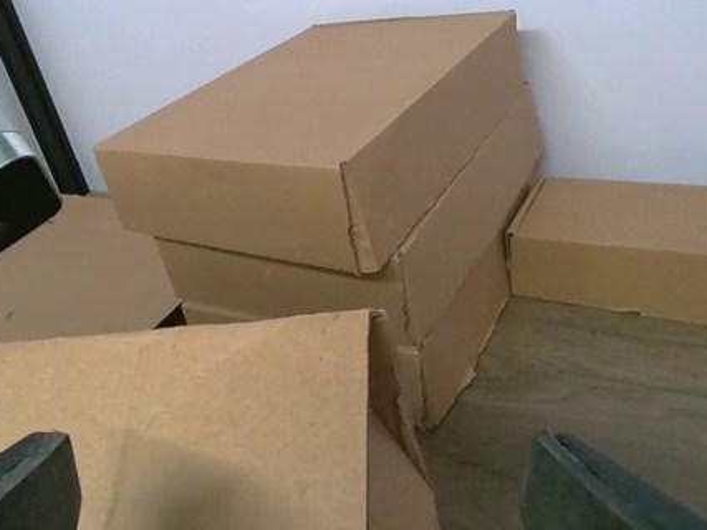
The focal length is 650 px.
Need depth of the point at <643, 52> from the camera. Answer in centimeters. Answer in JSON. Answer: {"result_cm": 48.9}
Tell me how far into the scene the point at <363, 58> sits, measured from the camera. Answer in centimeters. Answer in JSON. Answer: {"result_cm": 44.7}
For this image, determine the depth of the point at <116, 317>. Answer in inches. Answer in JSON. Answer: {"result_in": 22.0}
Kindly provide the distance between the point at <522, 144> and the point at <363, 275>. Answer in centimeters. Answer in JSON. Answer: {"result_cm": 22.2}
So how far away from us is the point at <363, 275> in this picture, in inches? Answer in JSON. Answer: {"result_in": 13.9}
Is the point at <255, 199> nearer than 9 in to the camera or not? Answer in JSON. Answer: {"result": false}
